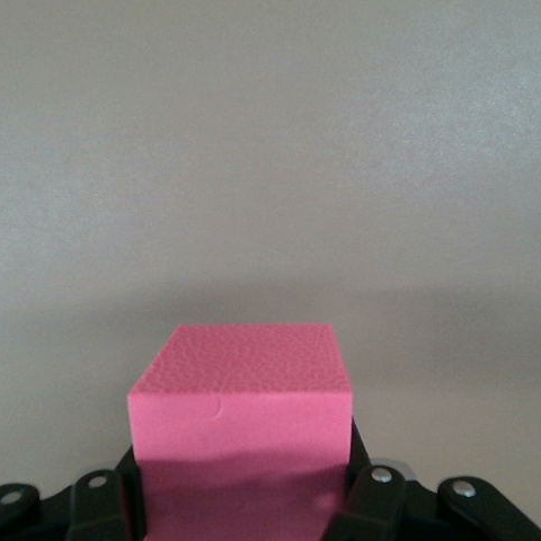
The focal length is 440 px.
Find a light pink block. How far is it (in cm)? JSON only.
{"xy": [239, 408], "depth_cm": 11.9}
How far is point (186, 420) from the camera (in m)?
0.120
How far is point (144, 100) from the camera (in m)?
0.285
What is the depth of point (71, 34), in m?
0.283
